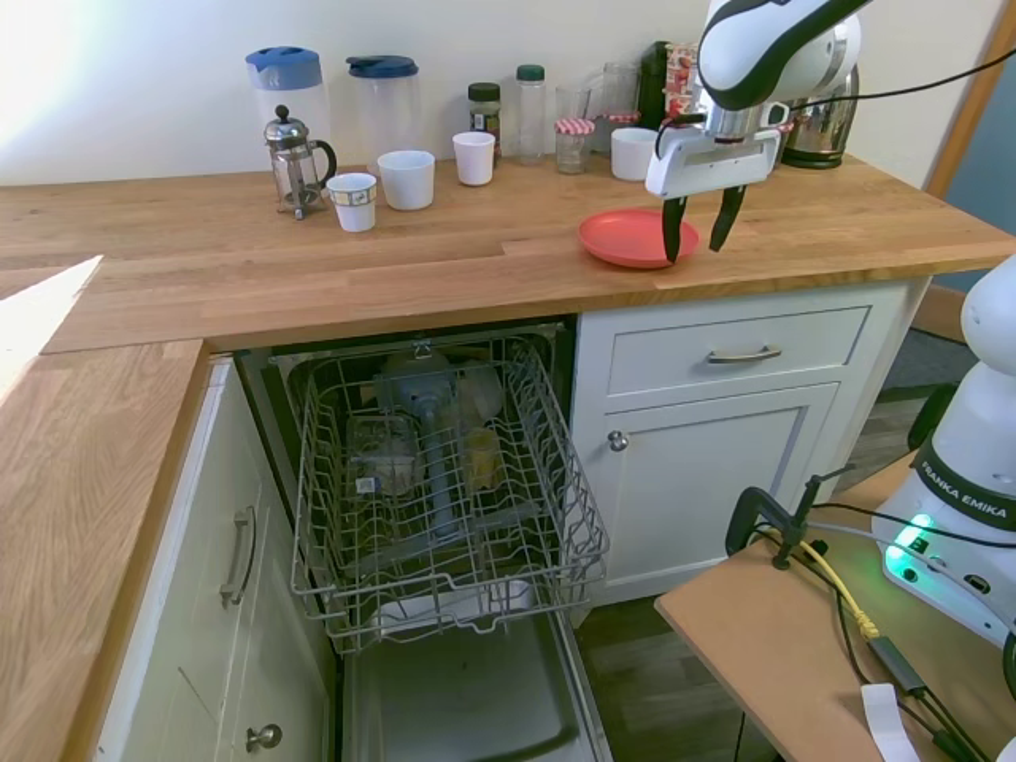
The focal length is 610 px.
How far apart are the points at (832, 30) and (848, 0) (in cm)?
10.7
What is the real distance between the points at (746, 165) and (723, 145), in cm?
7.1
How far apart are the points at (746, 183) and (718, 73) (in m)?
0.262
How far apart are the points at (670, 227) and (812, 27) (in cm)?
31.0
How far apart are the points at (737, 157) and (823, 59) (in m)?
0.185
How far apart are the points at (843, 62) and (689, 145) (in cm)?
17.3
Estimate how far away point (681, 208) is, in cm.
80.1
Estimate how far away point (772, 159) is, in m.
0.820
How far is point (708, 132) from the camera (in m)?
0.749
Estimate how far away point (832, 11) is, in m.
0.519
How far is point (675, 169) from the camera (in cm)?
75.0
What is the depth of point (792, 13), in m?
0.540
